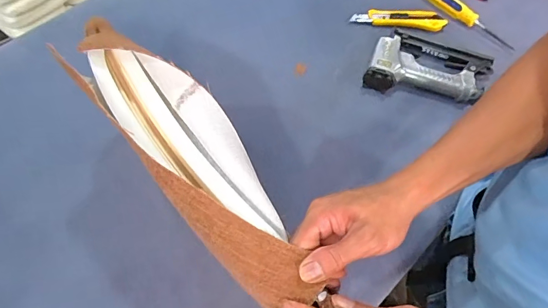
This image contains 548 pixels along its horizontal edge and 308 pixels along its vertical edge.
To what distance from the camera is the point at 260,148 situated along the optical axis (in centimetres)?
61.5

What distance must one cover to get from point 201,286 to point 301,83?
363mm

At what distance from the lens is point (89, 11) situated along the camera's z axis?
0.720 m

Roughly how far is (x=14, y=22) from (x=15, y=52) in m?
0.843

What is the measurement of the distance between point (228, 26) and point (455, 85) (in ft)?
1.332

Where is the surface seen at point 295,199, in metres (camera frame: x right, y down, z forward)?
(0.033, 0.068, 0.607)

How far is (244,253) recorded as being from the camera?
1.108 ft

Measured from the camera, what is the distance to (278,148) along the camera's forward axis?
61.8 centimetres

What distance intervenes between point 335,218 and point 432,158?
0.340ft

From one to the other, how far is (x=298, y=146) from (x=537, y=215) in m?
0.351

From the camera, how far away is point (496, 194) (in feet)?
1.285

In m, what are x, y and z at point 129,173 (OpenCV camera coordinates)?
(-0.202, 0.027, 0.565)

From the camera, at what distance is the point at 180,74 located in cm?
38.3

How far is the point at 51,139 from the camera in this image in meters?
0.616

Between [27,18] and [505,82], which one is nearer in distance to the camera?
[505,82]

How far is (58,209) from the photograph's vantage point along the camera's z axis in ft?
1.878

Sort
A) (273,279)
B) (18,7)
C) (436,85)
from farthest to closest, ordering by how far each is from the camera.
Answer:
(18,7) → (436,85) → (273,279)

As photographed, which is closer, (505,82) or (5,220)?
(505,82)

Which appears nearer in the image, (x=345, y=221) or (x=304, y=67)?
(x=345, y=221)

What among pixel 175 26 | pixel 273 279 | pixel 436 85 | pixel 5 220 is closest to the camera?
pixel 273 279

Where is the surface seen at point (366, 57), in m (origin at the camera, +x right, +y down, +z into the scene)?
(0.165, -0.173, 0.711)

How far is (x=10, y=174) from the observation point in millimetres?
591

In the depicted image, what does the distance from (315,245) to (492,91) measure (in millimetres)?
216
